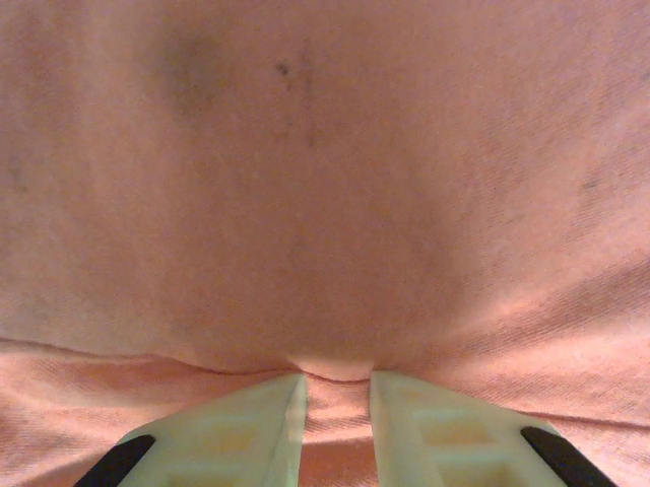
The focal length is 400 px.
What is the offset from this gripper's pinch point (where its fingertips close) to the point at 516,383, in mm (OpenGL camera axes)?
(43, 1, 0)

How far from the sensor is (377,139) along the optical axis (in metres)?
0.067

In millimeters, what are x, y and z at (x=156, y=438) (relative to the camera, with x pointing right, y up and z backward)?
(-27, -31, -63)

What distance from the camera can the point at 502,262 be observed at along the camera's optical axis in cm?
7.9

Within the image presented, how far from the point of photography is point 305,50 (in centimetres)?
6.0

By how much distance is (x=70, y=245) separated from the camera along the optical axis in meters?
0.075

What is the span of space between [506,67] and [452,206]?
0.024m

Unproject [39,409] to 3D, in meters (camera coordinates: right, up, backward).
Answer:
(-0.071, -0.040, -0.096)

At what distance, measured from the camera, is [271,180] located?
7.0 centimetres

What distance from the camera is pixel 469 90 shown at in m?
0.063

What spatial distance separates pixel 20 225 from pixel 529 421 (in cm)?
9.7

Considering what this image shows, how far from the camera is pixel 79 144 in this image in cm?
6.6

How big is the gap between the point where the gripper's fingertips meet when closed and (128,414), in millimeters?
52

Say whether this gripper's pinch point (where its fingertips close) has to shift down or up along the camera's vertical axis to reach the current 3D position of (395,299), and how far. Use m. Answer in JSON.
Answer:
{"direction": "up", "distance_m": 0.023}

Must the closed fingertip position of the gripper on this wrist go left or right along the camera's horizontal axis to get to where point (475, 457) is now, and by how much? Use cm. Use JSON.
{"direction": "right", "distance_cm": 2.0}

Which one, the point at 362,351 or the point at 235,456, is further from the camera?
the point at 362,351

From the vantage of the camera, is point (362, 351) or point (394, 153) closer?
point (394, 153)

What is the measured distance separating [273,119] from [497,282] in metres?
0.054

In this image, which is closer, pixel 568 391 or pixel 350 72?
pixel 350 72

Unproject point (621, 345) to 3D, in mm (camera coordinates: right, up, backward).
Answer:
(67, -23, -89)

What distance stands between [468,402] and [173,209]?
6.5 centimetres

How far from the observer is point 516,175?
0.070 meters

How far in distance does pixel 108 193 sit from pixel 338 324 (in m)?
0.051

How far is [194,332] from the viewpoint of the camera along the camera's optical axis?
0.279 ft

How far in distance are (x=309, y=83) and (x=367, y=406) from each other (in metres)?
0.071
